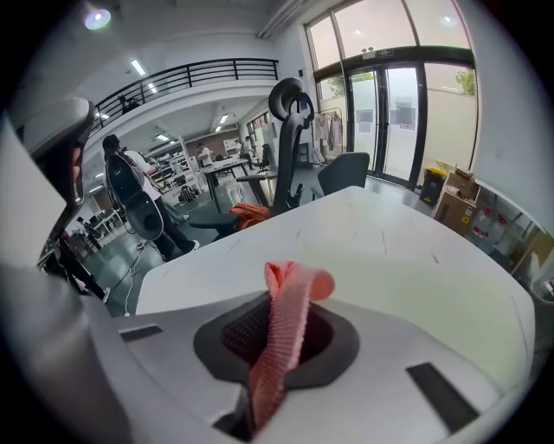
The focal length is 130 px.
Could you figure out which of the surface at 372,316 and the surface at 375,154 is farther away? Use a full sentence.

Checking the surface at 372,316 against the surface at 375,154, the farther from the camera turns out to be the surface at 375,154.

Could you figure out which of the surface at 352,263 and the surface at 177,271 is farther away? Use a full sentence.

Checking the surface at 352,263 against the surface at 177,271, the farther from the camera turns out to be the surface at 177,271.

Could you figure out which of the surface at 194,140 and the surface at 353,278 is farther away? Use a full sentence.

Checking the surface at 194,140 against the surface at 353,278, the farther from the camera turns out to be the surface at 194,140.

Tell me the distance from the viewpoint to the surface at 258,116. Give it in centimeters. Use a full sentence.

The camera sees the surface at 258,116 at a depth of 468.0 cm.

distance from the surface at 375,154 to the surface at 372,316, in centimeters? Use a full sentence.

The actual distance between the surface at 375,154 and the surface at 372,316 is close to 335.9 cm.

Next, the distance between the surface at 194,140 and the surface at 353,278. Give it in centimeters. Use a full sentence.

The direct distance between the surface at 194,140 and the surface at 353,278 works out to 711.8 cm.

